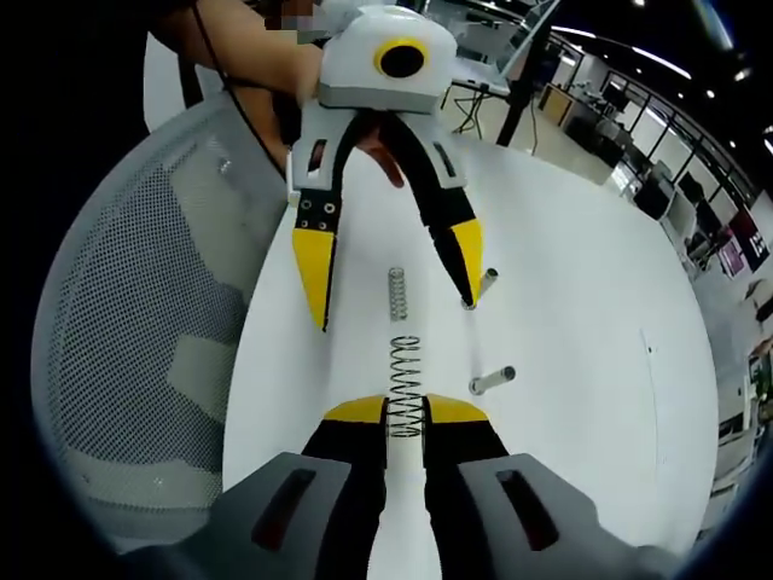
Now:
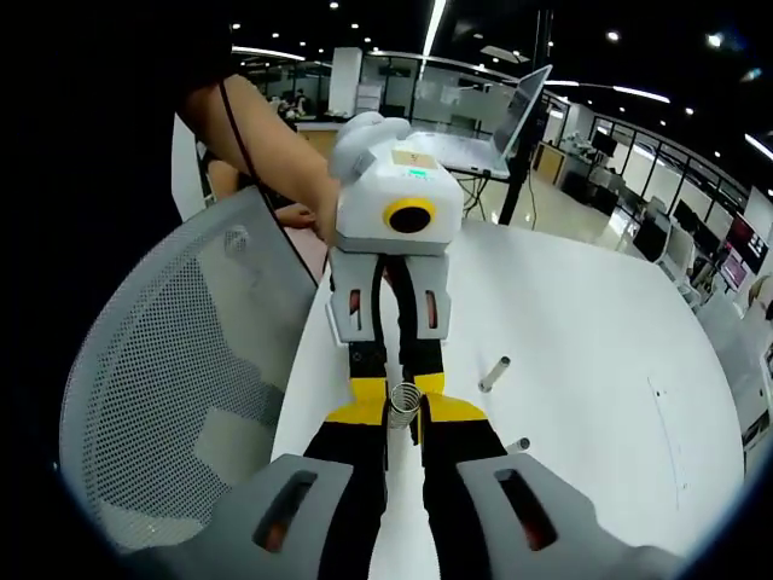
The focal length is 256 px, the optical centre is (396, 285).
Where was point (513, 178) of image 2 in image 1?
[514, 100]
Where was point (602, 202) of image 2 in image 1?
[606, 153]
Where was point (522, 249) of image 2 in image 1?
[519, 170]
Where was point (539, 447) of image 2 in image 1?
[525, 377]
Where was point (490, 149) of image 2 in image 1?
[491, 70]
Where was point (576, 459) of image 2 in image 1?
[564, 398]
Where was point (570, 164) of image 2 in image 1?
[578, 110]
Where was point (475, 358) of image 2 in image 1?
hidden
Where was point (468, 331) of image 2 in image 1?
hidden
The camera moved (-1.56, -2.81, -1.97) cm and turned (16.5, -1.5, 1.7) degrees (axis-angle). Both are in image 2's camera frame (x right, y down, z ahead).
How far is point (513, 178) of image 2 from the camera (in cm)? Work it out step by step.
Match in image 1: (514, 100)
Lens distortion: too large to triangulate
Depth by eye ≈ 59.8 cm
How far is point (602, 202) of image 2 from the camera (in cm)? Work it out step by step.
Match in image 1: (606, 153)
Lens distortion: too large to triangulate
Depth by eye ≈ 355.7 cm
